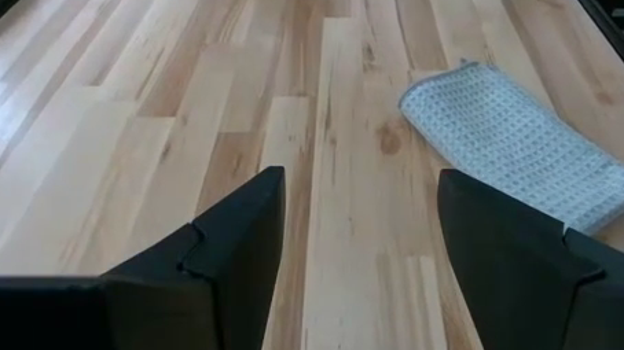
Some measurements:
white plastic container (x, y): not in this picture
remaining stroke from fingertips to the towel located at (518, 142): 25 centimetres
